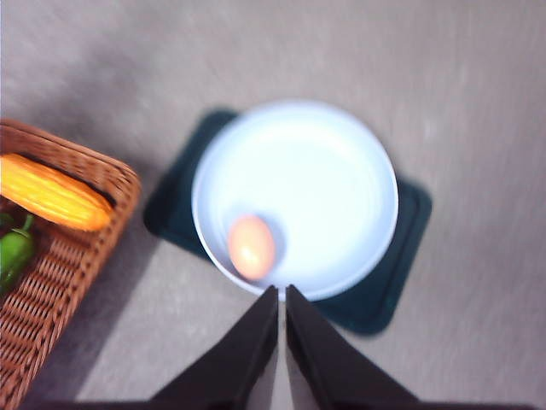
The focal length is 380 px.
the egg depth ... 14 inches
